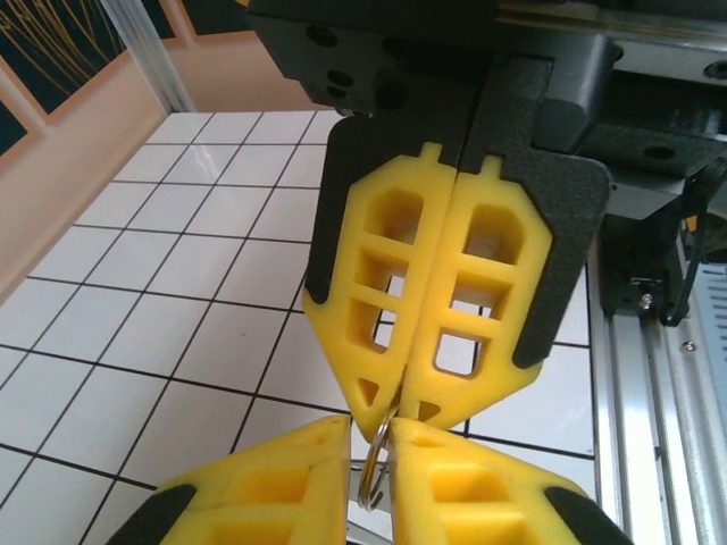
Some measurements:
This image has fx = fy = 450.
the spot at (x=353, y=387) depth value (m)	0.10
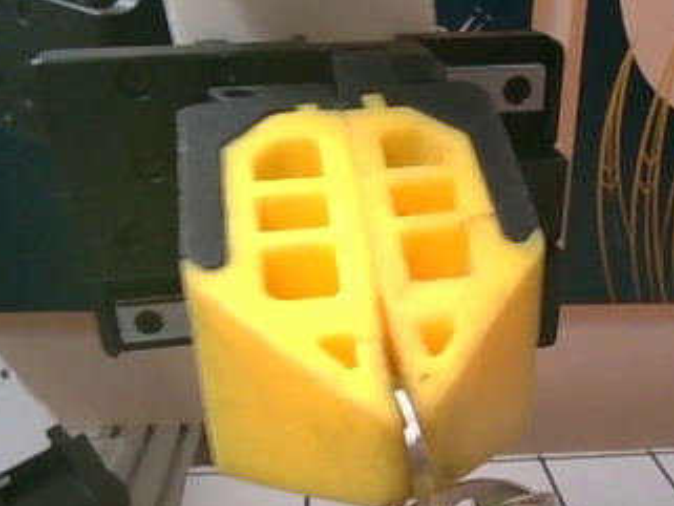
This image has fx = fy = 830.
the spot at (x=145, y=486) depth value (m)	0.67
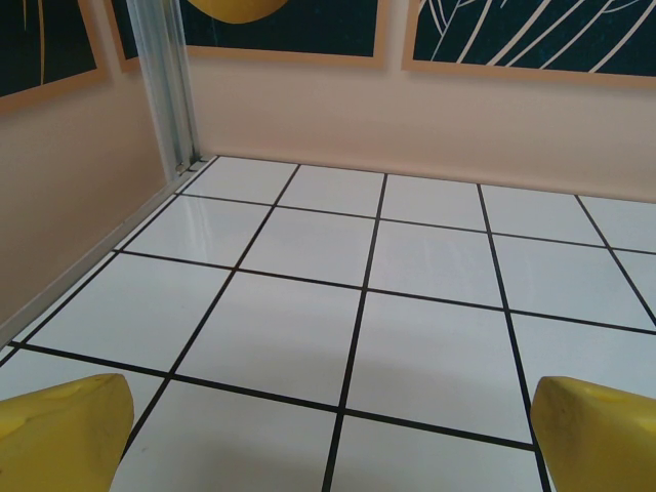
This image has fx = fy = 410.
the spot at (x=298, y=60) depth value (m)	0.45
